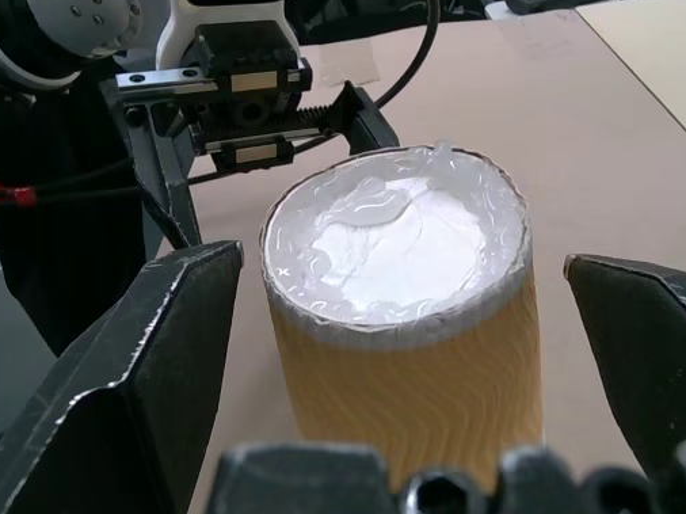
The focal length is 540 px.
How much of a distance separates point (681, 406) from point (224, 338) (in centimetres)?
6.9

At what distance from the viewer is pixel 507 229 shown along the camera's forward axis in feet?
0.36

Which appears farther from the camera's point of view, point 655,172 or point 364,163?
point 655,172

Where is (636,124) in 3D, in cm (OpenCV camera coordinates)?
(23.5, -10.6, 41.4)

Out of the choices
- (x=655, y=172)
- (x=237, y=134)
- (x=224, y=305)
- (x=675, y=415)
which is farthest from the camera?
(x=655, y=172)

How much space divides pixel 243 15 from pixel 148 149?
68 mm

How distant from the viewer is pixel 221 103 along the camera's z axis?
213 mm

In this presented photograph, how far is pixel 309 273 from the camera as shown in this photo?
0.379 ft

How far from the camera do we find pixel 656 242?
31.8 centimetres

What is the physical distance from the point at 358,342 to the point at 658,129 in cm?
40.5

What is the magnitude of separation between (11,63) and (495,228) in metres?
0.31

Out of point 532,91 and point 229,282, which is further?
point 532,91

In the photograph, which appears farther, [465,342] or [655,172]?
[655,172]

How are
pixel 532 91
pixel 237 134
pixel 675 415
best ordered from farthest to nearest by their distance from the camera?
1. pixel 532 91
2. pixel 237 134
3. pixel 675 415

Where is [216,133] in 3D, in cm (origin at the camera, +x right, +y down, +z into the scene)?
(-5.2, -5.2, 22.4)

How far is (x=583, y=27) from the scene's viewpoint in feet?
1.84

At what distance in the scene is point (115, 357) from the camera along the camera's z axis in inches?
2.49

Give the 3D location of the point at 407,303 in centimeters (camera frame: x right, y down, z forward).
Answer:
(1.2, 0.9, 10.3)

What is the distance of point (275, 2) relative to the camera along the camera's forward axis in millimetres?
212

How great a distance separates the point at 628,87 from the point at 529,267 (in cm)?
43.7

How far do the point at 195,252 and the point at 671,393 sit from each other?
2.81 inches

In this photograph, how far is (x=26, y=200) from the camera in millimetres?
362

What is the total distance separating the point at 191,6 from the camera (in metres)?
0.20
